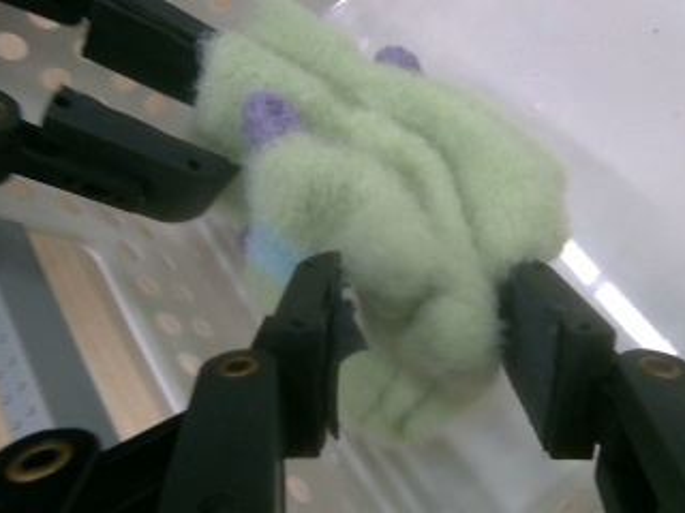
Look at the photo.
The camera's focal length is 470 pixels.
How much distance separates the camera from point (388, 172)?
9.2 cm

What distance separates point (227, 82) from point (16, 323)?
6.8 cm

Need depth of point (163, 165) from the camera.
9.0 cm

